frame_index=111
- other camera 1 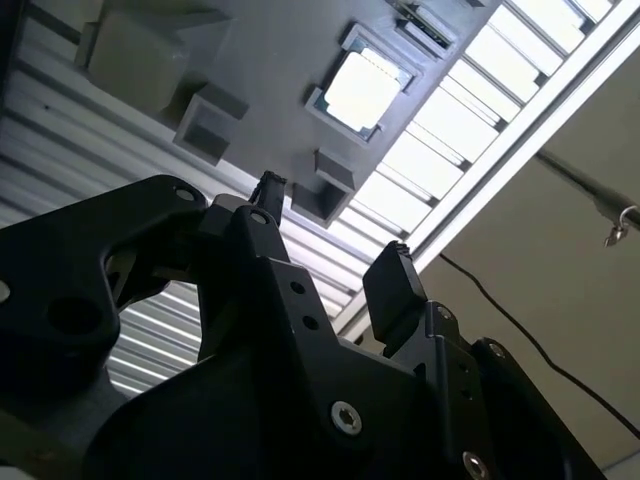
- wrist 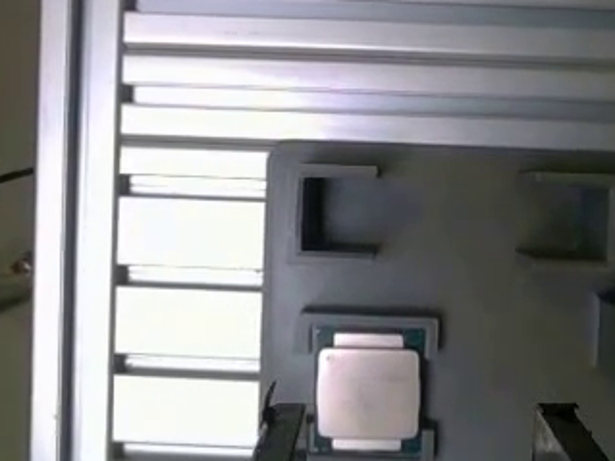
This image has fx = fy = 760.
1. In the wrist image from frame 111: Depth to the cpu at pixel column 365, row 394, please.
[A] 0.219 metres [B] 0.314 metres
[B] 0.314 metres
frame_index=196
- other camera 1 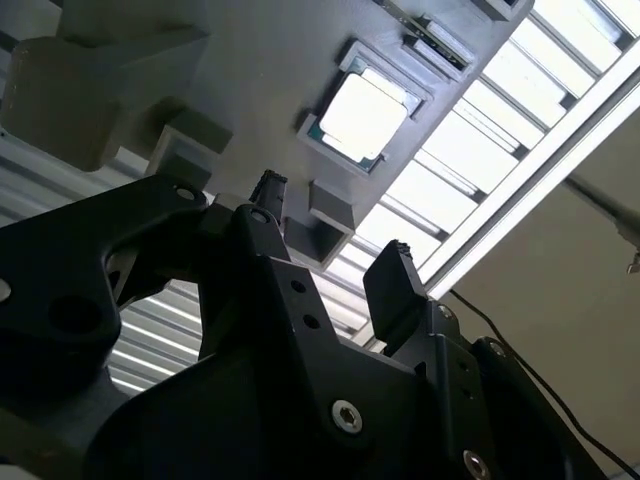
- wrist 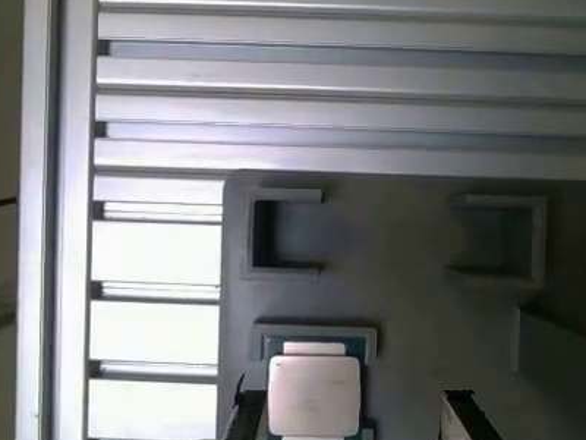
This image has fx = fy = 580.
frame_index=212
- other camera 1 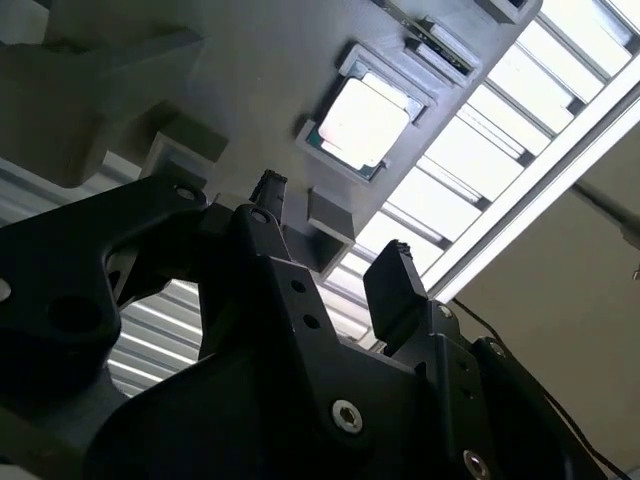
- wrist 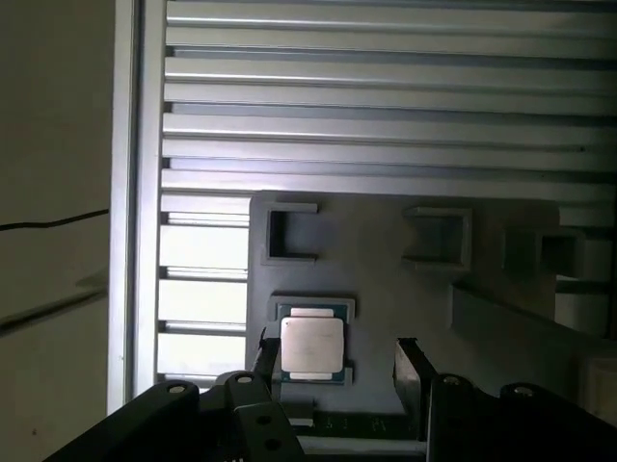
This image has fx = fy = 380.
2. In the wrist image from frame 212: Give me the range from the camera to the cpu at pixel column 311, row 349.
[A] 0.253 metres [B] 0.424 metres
[A] 0.253 metres
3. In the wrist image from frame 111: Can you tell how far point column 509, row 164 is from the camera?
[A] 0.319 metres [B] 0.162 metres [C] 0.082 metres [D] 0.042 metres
[A] 0.319 metres
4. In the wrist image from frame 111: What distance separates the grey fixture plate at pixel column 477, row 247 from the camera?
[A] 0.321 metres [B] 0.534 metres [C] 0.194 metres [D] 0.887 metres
[A] 0.321 metres
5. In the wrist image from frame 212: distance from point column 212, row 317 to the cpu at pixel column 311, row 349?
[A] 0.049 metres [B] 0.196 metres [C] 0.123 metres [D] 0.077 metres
[D] 0.077 metres
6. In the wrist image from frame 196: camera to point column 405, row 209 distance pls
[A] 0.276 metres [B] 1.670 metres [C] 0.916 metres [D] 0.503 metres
[A] 0.276 metres
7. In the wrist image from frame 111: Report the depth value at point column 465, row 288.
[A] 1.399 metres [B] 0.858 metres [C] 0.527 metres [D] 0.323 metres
[D] 0.323 metres
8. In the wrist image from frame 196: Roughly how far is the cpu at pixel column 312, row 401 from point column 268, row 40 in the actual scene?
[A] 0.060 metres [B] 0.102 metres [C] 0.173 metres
[C] 0.173 metres
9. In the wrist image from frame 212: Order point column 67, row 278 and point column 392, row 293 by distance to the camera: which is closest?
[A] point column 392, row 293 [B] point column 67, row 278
[A] point column 392, row 293
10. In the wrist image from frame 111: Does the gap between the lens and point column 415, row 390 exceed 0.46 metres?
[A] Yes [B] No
[B] No
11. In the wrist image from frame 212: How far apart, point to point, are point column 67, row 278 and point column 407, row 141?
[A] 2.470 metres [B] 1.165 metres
[B] 1.165 metres
